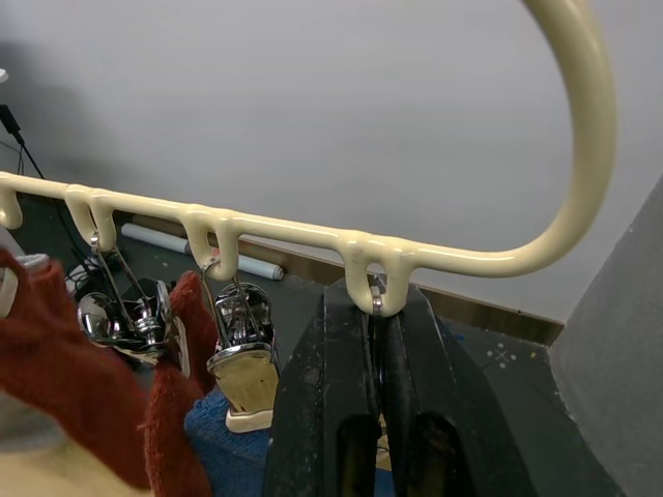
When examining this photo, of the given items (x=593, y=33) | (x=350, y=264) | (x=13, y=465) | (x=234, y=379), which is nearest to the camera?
(x=593, y=33)

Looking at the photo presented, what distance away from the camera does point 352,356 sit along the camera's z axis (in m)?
0.068

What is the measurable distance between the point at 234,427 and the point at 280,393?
0.071 m

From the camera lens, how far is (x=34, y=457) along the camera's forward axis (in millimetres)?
299

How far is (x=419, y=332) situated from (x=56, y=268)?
0.687ft

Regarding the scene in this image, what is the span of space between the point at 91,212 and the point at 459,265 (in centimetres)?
9.2

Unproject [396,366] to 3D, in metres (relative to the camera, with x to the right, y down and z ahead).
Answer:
(0.011, 0.021, 0.069)

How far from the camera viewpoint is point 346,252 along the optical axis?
78 millimetres

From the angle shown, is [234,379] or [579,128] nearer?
[579,128]

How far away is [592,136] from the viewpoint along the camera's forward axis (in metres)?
0.061

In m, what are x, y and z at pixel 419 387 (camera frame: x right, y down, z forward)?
(0.013, 0.022, 0.062)

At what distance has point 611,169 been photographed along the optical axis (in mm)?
63

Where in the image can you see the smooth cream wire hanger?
(311, 236)

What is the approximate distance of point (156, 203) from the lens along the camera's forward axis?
0.307 feet

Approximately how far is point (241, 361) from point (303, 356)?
0.168 ft

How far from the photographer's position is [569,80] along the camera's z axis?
60 mm

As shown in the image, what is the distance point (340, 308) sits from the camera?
8.1cm

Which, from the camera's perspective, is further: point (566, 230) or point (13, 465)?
point (13, 465)
